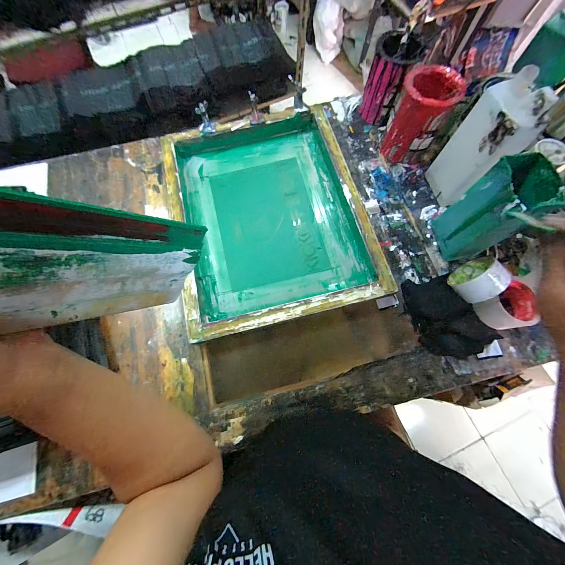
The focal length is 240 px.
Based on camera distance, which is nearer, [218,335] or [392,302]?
[218,335]

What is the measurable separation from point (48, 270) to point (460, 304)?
596mm

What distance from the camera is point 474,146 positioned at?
0.43 metres

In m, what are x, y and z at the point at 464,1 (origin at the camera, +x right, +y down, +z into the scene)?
(0.904, -1.395, 1.213)

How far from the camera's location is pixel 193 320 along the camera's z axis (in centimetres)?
45.1

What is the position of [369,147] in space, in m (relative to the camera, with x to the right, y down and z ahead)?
(0.219, -0.340, 0.615)

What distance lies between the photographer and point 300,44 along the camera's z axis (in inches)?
44.00

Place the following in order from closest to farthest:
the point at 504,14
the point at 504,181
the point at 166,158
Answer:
the point at 504,181, the point at 166,158, the point at 504,14

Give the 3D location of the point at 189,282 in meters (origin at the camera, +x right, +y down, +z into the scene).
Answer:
(-0.181, 0.000, 0.474)

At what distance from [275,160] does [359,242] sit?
30.1 centimetres

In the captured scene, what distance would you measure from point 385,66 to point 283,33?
227.5 centimetres

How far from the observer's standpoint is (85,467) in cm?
43.9

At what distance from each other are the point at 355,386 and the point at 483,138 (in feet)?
1.58

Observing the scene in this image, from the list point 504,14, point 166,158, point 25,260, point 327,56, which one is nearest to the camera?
point 25,260

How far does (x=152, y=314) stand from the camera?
50.0 centimetres

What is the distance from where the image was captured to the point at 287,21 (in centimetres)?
198.8

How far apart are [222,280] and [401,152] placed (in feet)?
1.62

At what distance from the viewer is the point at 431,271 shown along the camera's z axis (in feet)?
1.65

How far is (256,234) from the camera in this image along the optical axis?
0.55m

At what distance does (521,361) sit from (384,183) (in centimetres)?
45.3

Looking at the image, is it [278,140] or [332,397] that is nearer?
[332,397]

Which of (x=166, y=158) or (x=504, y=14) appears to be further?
(x=504, y=14)

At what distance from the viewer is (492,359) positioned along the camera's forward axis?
17.58 inches
